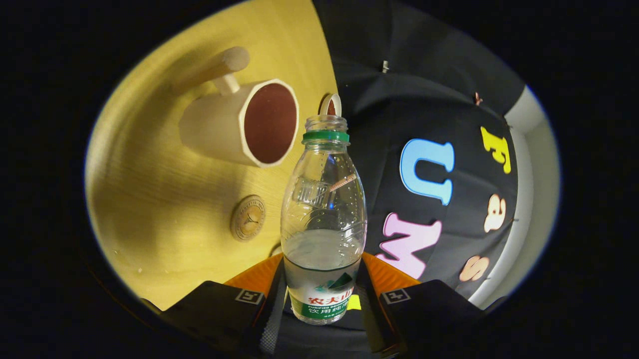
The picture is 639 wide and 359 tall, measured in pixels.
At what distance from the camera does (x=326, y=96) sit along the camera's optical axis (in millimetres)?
553

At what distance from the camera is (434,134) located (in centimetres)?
66.2

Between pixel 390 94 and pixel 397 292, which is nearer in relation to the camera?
pixel 397 292

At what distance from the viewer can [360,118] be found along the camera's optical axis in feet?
2.515

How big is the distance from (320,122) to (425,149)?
76.1 centimetres

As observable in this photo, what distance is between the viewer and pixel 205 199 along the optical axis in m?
0.176

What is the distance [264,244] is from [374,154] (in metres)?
0.611

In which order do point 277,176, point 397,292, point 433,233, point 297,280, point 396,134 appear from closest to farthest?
1. point 397,292
2. point 297,280
3. point 277,176
4. point 433,233
5. point 396,134

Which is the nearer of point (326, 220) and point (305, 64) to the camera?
point (326, 220)

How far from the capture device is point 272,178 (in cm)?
32.6

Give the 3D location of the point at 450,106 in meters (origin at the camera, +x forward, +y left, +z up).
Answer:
(0.664, -0.784, 0.565)

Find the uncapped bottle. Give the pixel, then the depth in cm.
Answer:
(323, 215), 9.5 cm

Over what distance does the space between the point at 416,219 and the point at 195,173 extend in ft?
2.414

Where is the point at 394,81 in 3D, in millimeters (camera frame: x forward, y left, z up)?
(721, -428, 730)

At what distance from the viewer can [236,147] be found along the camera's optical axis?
0.076 m

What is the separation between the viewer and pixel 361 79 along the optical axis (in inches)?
30.40

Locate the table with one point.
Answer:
(150, 200)

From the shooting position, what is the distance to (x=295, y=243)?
0.322ft

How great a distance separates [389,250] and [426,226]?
0.651ft
